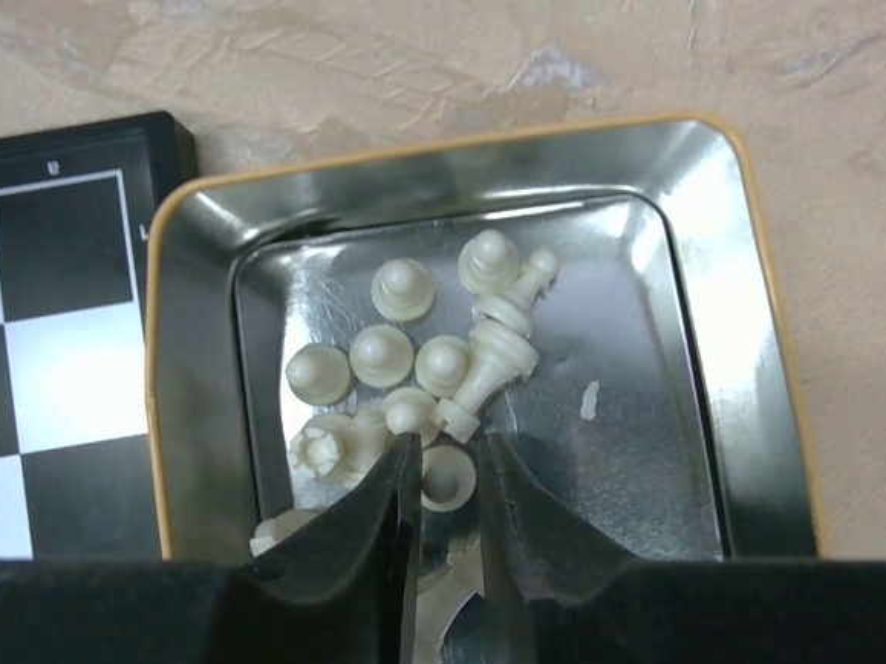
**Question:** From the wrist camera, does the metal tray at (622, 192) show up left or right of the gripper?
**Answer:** right

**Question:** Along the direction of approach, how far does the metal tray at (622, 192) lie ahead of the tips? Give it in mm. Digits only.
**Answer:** 61

